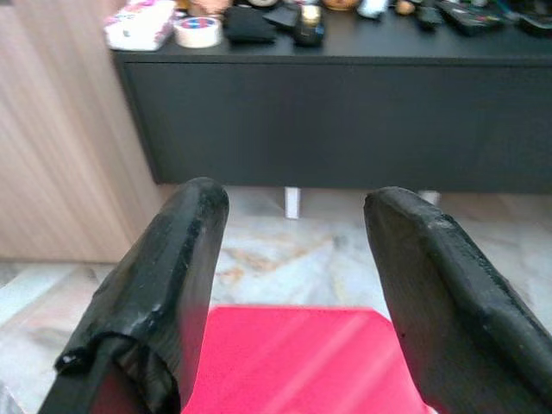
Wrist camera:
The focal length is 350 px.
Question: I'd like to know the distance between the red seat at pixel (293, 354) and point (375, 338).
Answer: 9.4 centimeters

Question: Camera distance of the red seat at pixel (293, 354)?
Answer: 37.7 centimeters

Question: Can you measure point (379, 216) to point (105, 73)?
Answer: 73.3 centimeters

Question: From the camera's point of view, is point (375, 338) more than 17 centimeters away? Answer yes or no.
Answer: Yes

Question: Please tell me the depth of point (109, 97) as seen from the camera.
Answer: 69.7 centimeters

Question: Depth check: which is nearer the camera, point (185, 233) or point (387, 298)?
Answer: Point (185, 233)

